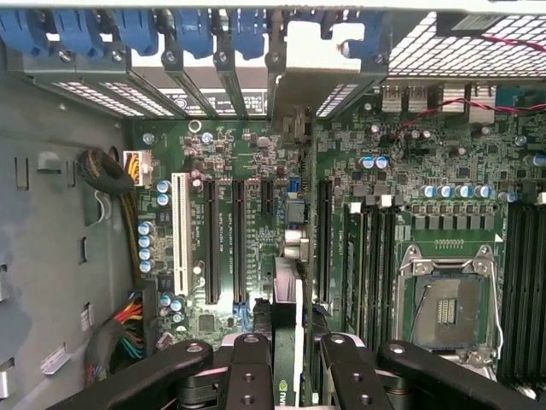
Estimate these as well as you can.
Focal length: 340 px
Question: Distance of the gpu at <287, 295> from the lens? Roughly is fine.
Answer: roughly 13 centimetres

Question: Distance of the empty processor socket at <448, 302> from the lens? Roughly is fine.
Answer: roughly 25 centimetres

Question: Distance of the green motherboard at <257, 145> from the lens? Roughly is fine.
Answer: roughly 24 centimetres

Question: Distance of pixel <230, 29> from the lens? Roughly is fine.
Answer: roughly 12 centimetres

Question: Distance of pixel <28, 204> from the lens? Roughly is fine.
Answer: roughly 14 centimetres

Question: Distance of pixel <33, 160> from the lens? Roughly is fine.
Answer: roughly 15 centimetres

